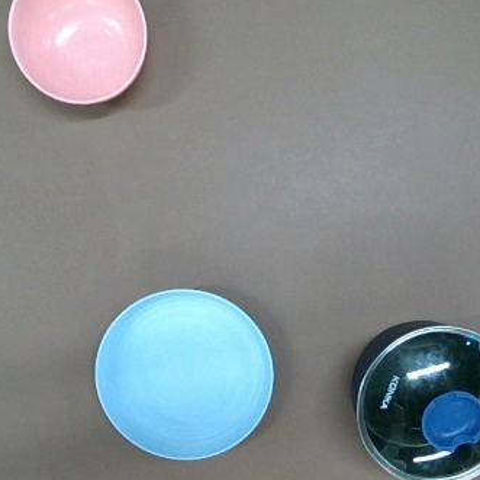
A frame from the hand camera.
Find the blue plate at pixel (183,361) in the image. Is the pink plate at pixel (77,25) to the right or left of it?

Left

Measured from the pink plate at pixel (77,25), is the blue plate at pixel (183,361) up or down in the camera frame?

Down

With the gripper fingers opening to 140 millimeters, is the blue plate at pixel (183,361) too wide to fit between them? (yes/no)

Yes

